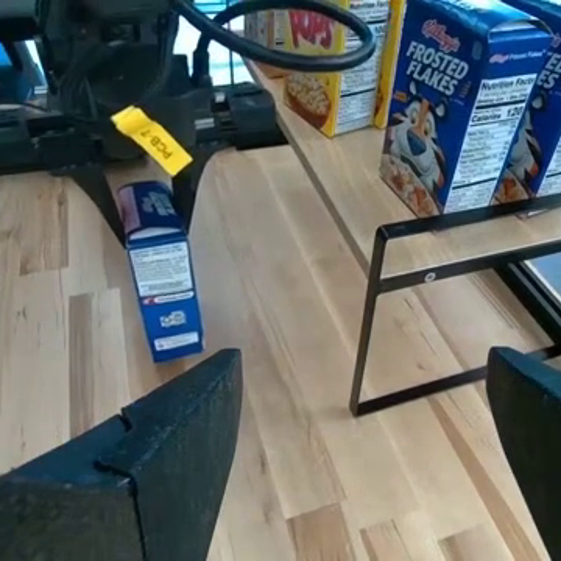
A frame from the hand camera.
Direction check: does moving the black frame bar at (560, 321) to the blue cereal box at (159, 254) mean going left or right in the image?
=> left
Will the fingertips go beyond the blue cereal box at (159, 254) if the gripper is pushed forward 10 centimetres?
=> no
